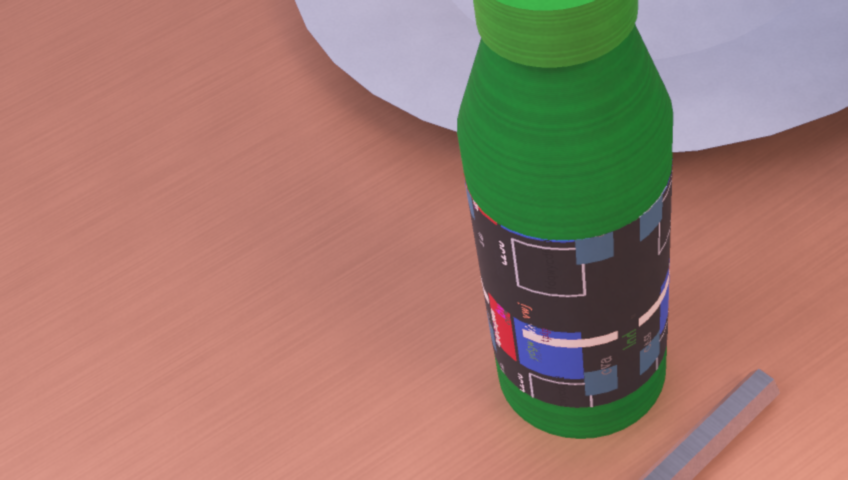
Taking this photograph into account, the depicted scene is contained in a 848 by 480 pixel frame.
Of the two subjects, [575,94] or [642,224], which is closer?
[575,94]

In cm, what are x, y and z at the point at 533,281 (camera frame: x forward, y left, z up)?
(25.2, -2.3, -0.9)

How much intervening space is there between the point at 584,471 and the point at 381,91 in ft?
0.451

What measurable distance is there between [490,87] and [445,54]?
159mm

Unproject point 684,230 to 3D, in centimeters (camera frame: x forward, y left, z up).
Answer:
(33.6, -7.3, 0.3)

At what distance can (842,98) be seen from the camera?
1.115 feet

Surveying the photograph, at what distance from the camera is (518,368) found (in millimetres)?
285

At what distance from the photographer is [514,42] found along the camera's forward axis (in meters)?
0.211

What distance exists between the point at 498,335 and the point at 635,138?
74 mm

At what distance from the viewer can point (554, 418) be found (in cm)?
29.4

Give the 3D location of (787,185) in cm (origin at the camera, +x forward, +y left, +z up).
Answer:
(34.1, -10.4, 1.6)

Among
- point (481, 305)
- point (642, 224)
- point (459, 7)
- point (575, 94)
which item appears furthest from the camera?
point (459, 7)

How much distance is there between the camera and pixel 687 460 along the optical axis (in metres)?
0.282

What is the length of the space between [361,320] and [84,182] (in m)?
0.112

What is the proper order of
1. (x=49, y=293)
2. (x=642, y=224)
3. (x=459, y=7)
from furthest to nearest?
(x=459, y=7), (x=49, y=293), (x=642, y=224)

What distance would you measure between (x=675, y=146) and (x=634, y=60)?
11.9 cm

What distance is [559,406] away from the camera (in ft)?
0.947

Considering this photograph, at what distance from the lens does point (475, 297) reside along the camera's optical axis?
33.1 centimetres

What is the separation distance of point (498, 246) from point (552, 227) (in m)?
0.018

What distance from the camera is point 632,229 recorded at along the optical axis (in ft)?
0.792

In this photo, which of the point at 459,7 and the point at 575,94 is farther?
the point at 459,7

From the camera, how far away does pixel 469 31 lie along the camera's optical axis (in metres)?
0.394

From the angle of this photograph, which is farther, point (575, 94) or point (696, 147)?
point (696, 147)
